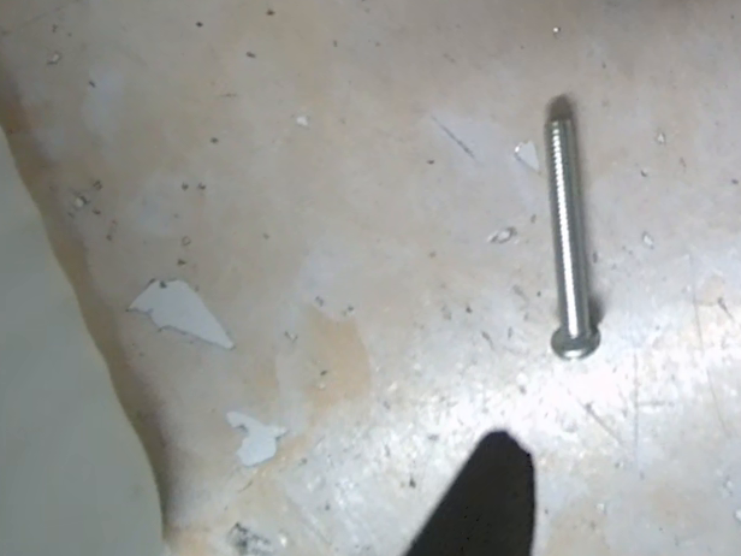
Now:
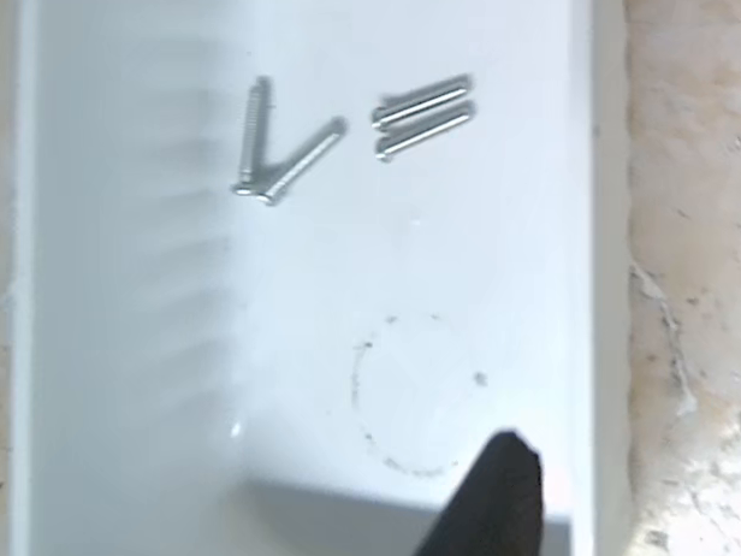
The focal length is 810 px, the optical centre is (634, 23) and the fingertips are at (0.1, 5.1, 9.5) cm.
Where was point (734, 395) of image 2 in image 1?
[210, 517]
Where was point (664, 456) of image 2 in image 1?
out of view
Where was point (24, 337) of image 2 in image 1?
out of view
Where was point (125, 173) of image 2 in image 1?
out of view
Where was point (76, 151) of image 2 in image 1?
out of view
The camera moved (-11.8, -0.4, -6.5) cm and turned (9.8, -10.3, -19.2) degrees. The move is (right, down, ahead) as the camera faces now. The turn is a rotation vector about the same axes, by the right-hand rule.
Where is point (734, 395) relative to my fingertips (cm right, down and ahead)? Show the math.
Match in image 1: (210, 517)
Lens distortion: small
With the camera's turn undone = (210, 517) rotated by (-9.8, 10.3, 19.2) degrees = (187, 513)
Parallax in x = 187 - 734 = -547 px
Pixels from centre = 187 - 634 = -447 px
Depth = (focal length * move right - pixels from centre * move ahead) / parallax = (810 * (-11.8) - (-447) * (-6.5)) / (-547) = (-9558 - 2905.5) / (-547) = -12463.5 / (-547) = 22.8 cm
Right of the camera ≈ 2.8 cm
Down from the camera ≈ 9.8 cm
From the fingertips = (right, down, depth) - fingertips = (2.8, 9.8, 22.8) - (0.1, 5.1, 9.5) = (2.7, 4.7, 13.3) cm
If I closed now, would that point be between the fingertips? no
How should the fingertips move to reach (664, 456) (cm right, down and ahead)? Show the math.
Match in image 1: out of view, so can't triangulate
Depth by eye ≈ 23.6 cm
Right of the camera ≈ 0.9 cm
Down from the camera ≈ 11.8 cm
From the fingertips = (right, down, depth) - fingertips = (0.9, 11.8, 23.6) - (0.1, 5.1, 9.5) = (0.8, 6.7, 14.1) cm
If I closed now, would that point be between the fingertips? no
